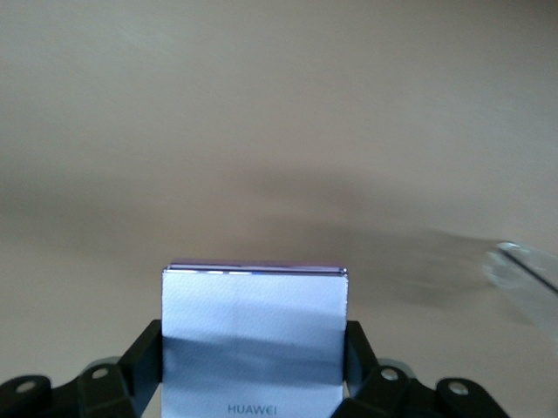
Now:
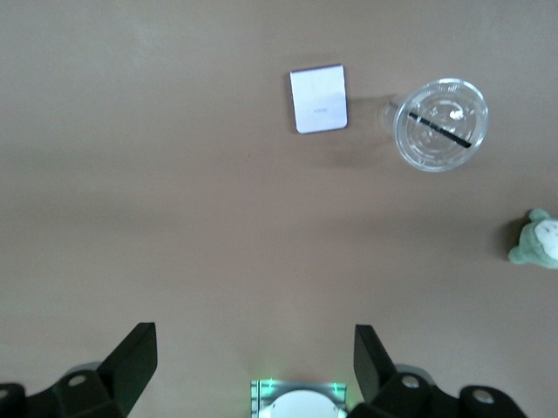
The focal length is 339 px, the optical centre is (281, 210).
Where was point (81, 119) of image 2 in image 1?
[127, 194]
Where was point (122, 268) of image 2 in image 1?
hidden
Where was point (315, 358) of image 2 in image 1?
out of view
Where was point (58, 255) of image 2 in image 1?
[35, 355]
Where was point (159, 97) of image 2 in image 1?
[242, 190]
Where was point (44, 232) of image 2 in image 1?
[22, 324]
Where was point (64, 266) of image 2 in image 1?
[39, 370]
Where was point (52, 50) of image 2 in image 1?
[115, 103]
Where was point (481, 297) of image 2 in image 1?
out of view
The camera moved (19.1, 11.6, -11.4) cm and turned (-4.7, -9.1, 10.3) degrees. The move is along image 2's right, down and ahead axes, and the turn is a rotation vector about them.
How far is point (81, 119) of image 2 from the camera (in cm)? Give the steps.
In image 1: (127, 194)
Lens distortion: small
With the camera's turn undone = (127, 194) rotated by (4.7, 9.1, -10.3) degrees = (185, 190)
Shift in x = 185 - 81 = 104 px
Pixels from centre = 185 - 281 = -96 px
Depth = (focal length * move right - pixels from centre * move ahead) / shift = (339 * 19.1 - (-96) * (-11.4)) / 104 = (6474.9 - 1094.4) / 104 = 5380.5 / 104 = 51.7 cm
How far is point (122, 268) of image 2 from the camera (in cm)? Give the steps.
In image 1: hidden, so can't triangulate
Depth by eye: about 60.6 cm
